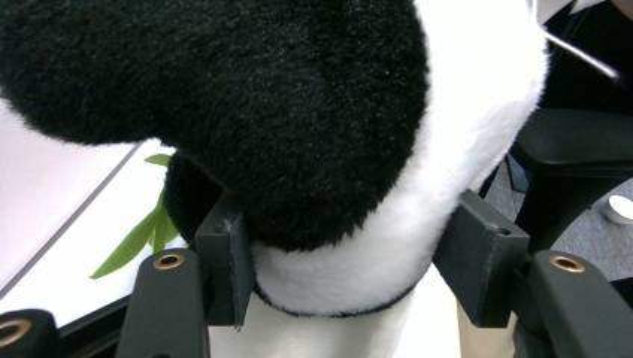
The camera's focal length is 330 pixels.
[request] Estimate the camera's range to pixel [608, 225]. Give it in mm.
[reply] Its depth is about 1215 millimetres.
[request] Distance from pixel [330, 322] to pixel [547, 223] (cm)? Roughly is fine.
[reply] Around 45 centimetres.
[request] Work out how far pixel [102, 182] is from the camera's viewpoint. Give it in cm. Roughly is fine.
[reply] It's 28 centimetres away.
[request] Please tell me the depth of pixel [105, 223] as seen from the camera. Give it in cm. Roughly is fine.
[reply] Looks like 26 centimetres.
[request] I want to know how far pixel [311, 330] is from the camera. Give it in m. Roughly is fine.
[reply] It's about 0.11 metres away.
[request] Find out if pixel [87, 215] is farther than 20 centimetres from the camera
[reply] yes
